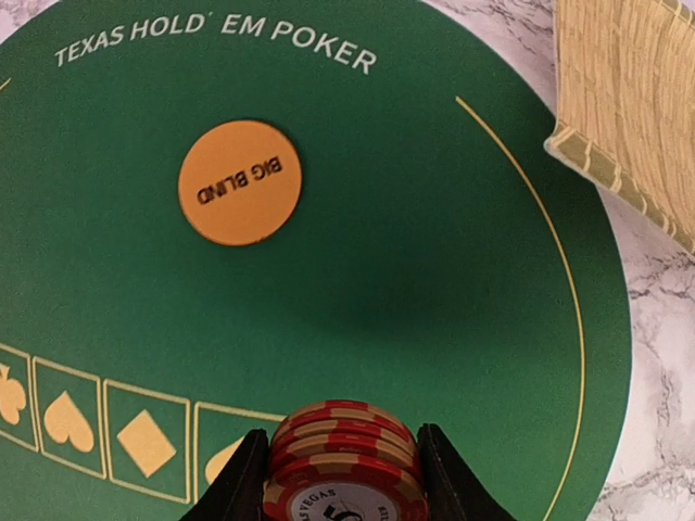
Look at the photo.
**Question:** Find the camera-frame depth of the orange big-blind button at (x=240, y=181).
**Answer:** 5.5 inches

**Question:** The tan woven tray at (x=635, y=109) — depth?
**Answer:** 5.5 inches

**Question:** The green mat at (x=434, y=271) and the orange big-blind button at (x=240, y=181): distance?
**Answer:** 3.3 inches

